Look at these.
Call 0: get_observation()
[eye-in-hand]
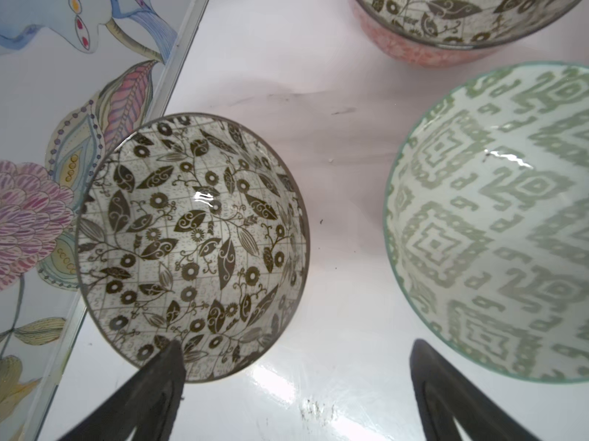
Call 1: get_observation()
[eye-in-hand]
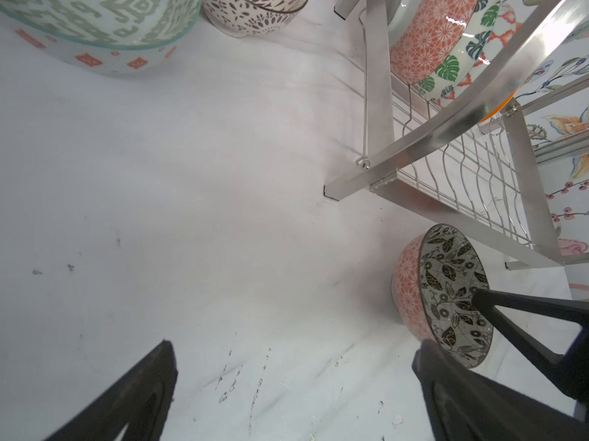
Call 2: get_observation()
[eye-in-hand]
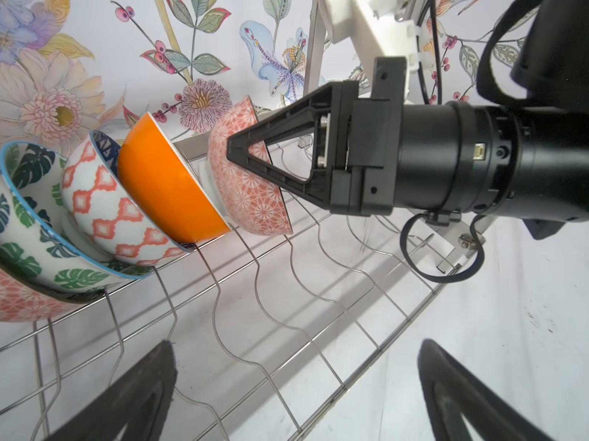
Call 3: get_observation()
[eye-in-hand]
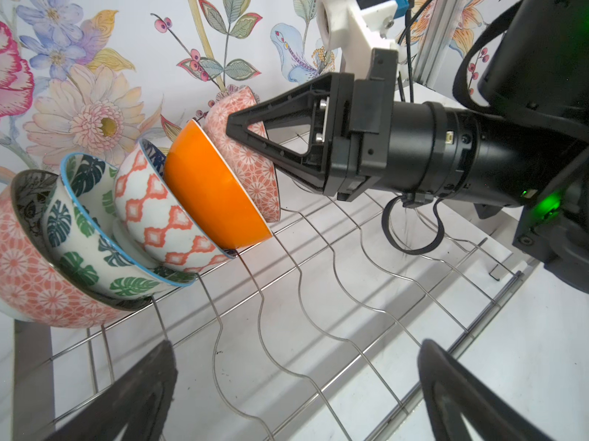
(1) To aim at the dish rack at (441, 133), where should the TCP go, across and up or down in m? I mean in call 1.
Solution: right: 0.093, up: 0.060
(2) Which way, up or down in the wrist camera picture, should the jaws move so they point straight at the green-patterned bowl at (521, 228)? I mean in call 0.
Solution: up
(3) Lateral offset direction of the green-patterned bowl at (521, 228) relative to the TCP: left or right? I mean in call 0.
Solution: right
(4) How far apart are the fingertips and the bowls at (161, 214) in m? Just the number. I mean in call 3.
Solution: 0.120
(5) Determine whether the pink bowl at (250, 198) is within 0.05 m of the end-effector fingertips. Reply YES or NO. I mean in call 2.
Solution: NO
